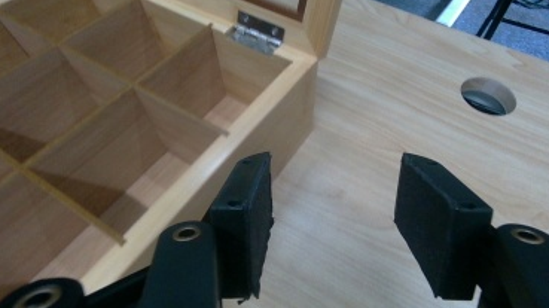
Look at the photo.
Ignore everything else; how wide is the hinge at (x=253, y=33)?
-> 1.8 centimetres
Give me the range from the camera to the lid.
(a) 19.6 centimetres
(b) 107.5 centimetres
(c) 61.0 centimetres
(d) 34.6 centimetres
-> (a)
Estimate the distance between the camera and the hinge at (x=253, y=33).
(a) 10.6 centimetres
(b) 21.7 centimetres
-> (b)
